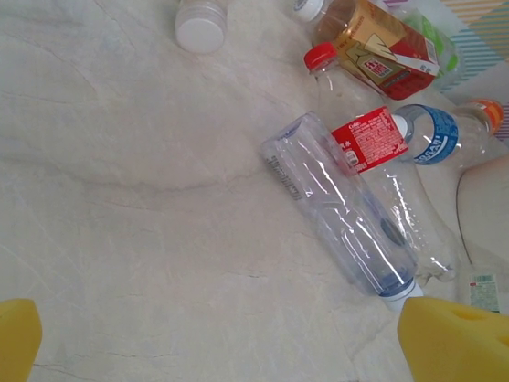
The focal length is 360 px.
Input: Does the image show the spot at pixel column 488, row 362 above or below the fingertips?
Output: In the image, the spot at pixel column 488, row 362 is below the fingertips.
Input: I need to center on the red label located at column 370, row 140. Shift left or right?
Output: Going by the photo, right.
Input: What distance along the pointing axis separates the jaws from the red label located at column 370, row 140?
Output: Roughly 23.0cm.
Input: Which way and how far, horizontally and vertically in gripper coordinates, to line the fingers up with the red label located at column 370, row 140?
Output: It's 13.5cm to the right and 3.2cm down in the gripper's frame.
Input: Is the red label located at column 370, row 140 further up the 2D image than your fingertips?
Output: Yes.
